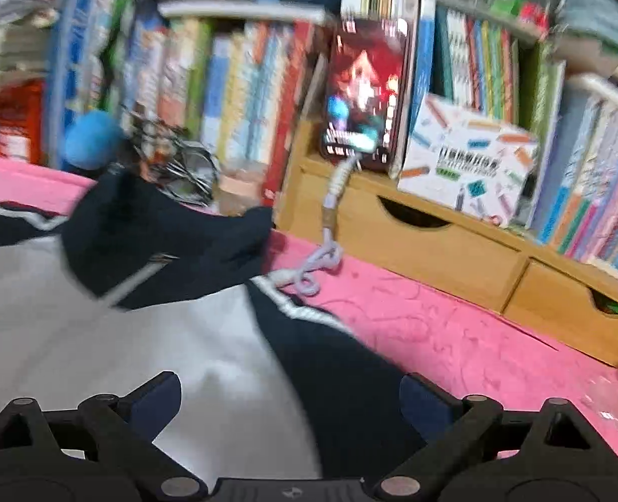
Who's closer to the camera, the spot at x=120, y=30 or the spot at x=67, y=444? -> The spot at x=67, y=444.
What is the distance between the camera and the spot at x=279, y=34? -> 13.4 inches.
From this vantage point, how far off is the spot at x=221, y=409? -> 7.6 inches.
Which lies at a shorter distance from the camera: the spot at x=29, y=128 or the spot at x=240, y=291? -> The spot at x=240, y=291.
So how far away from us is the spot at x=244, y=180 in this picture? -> 15.3 inches.
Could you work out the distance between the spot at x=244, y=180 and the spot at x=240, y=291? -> 6.2 inches.
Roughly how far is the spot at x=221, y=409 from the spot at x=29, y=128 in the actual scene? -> 18.7 inches.
